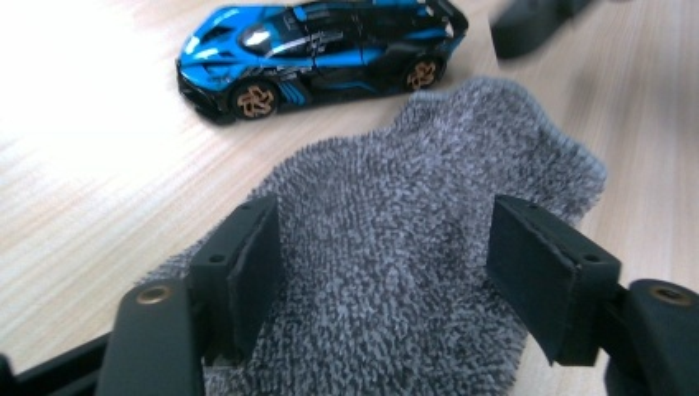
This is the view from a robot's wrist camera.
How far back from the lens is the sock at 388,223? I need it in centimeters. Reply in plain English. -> The z-distance from the camera to the sock at 388,223 is 10.8 cm.
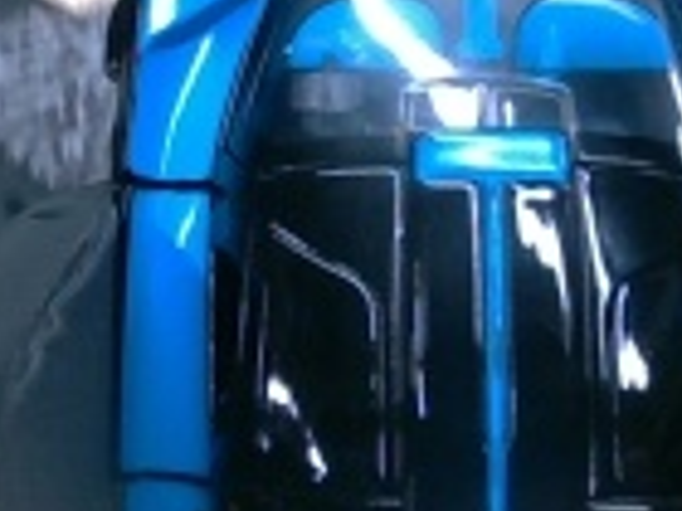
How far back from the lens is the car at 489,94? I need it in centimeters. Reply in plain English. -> The z-distance from the camera to the car at 489,94 is 7.8 cm.
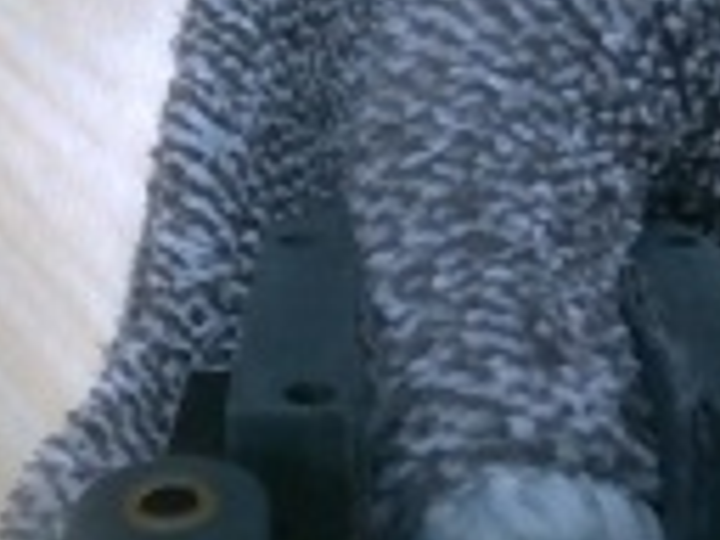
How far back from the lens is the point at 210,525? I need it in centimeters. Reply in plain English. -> The z-distance from the camera to the point at 210,525 is 6.3 cm.
